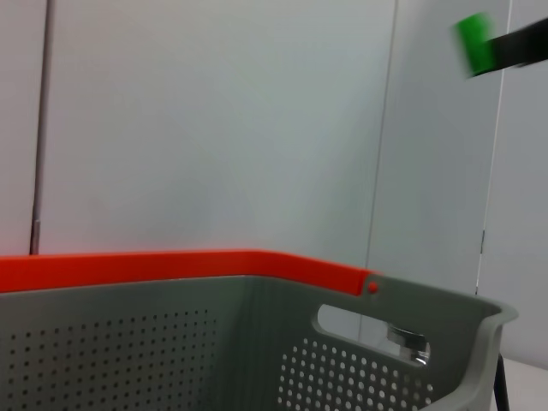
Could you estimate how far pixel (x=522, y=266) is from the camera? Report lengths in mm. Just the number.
889

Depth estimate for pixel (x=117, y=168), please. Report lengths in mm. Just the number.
417

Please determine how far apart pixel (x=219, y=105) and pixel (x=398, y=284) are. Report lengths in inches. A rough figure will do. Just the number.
9

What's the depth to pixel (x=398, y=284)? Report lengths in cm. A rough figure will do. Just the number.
42

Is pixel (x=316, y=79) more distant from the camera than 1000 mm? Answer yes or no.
No

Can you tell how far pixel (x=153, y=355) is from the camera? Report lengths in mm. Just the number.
434

